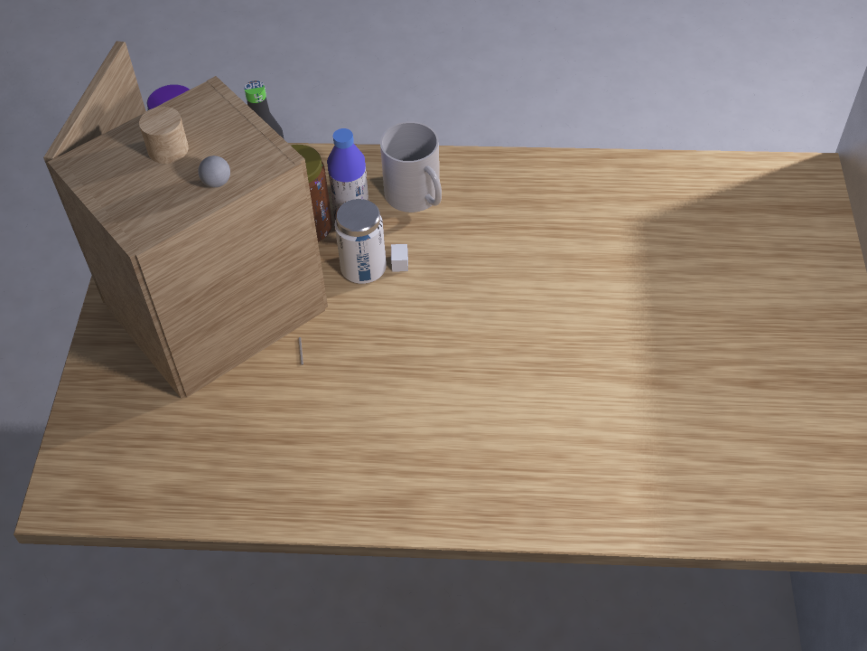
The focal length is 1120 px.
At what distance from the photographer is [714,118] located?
284.0 centimetres

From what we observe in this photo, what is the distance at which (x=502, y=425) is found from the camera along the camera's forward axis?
1.563 m

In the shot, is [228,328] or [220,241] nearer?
[220,241]

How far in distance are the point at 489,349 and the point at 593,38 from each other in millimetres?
1655

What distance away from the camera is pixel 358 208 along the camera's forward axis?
1.650m

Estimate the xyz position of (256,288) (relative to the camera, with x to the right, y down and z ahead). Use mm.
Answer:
(-244, -51, 1550)

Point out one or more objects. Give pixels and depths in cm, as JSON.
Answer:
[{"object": "cylinder", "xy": [163, 135], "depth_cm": 141.4}, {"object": "mug", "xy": [411, 176], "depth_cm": 174.6}]

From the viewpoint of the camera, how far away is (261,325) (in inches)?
63.38

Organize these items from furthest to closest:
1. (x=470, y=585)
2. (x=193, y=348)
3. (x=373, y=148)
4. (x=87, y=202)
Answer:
1. (x=470, y=585)
2. (x=373, y=148)
3. (x=193, y=348)
4. (x=87, y=202)

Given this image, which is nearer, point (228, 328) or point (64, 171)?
point (64, 171)

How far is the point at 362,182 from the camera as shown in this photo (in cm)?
172.9

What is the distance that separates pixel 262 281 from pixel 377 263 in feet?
0.694

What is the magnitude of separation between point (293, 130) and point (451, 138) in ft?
1.313

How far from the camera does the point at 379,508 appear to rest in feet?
4.885

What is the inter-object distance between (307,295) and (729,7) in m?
1.966

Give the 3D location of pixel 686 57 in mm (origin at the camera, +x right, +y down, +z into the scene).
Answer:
(674, -712, 2985)

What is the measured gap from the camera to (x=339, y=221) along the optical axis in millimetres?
1636

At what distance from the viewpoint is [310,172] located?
166.3 cm
